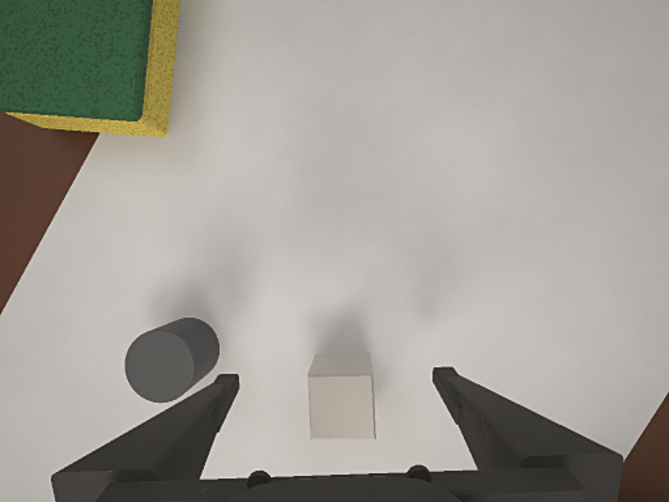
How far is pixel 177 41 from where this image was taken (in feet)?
0.54

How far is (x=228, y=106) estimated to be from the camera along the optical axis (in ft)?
0.53

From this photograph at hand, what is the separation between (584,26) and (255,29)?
161 mm

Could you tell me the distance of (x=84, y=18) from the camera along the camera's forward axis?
139mm

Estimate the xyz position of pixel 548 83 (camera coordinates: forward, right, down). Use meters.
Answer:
(0.152, 0.103, -0.081)

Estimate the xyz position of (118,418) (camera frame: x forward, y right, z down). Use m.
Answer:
(0.167, -0.115, 0.089)

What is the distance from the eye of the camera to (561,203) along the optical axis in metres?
0.15

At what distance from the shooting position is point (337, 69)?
0.16 meters

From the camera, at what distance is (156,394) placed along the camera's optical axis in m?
0.14

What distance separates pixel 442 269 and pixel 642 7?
0.510 feet

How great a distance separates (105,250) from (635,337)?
0.27 meters

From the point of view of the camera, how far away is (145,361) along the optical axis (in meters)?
0.14

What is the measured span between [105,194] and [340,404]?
160 millimetres

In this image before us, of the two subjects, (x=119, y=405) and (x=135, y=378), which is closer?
(x=135, y=378)

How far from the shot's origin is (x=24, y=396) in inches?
6.70

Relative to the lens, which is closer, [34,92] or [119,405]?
[34,92]
